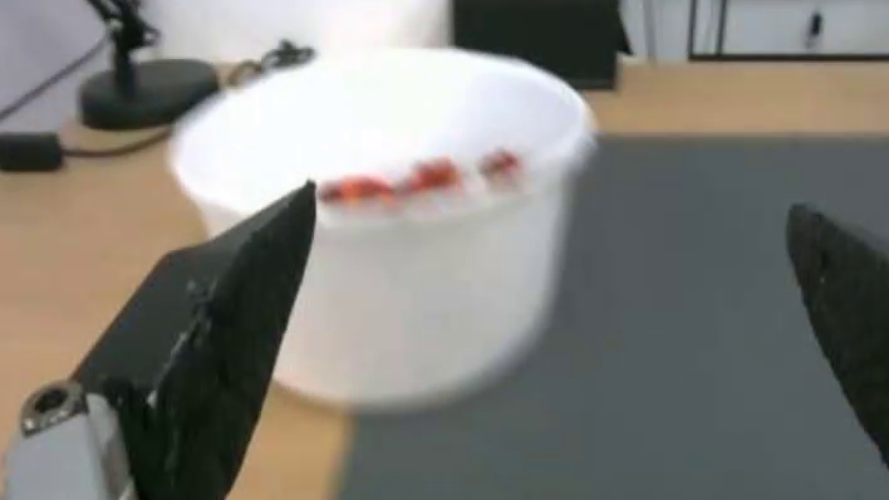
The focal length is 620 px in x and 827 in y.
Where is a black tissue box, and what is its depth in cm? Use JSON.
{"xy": [563, 27], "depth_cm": 69.7}
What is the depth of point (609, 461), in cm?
29.2
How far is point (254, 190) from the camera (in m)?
0.38
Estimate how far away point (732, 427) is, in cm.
30.8
